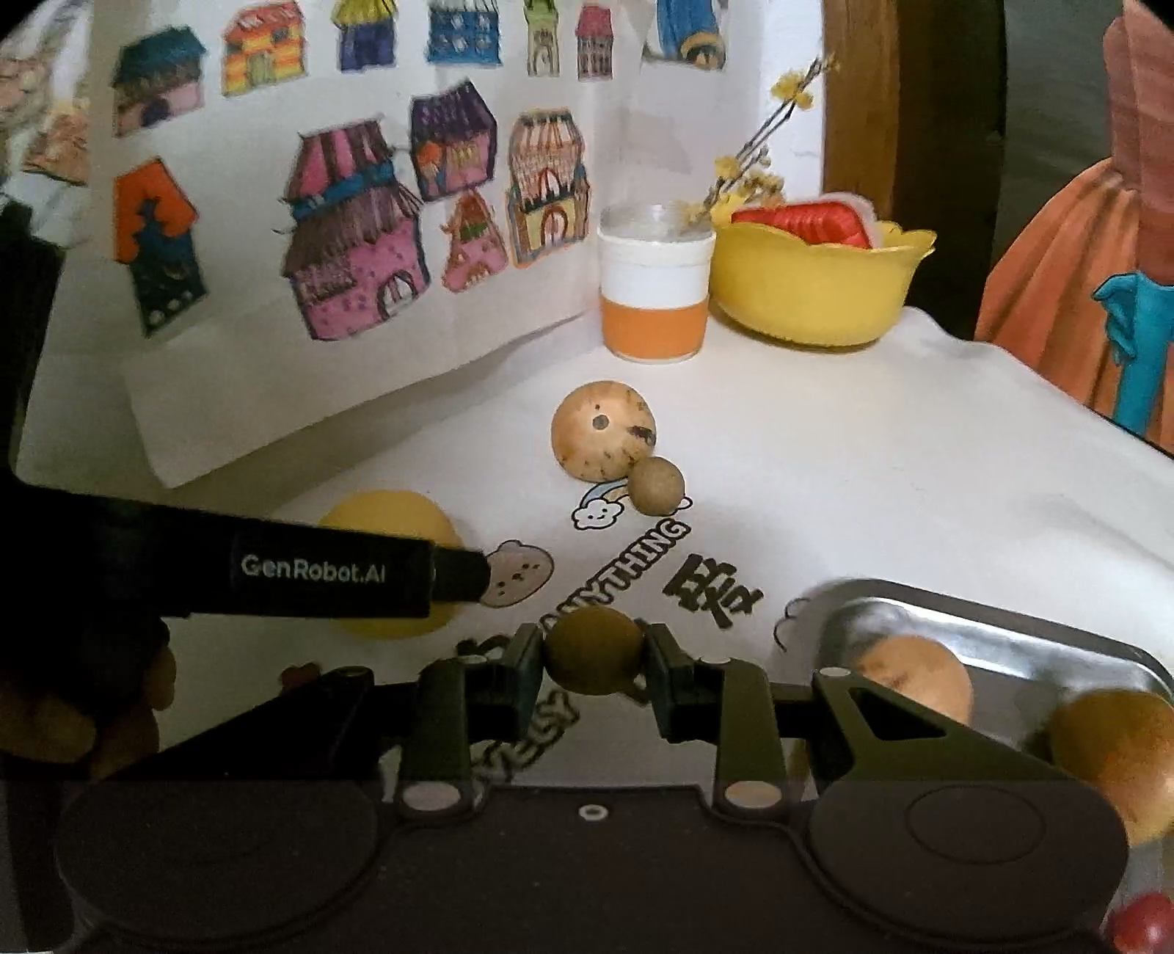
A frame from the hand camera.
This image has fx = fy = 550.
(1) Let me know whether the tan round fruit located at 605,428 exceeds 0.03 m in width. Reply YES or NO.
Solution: YES
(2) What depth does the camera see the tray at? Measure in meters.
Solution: Looks like 0.167 m.
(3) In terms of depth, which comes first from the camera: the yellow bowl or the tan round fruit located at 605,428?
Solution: The tan round fruit.
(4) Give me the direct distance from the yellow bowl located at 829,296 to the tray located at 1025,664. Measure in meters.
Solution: I'd say 0.285 m.
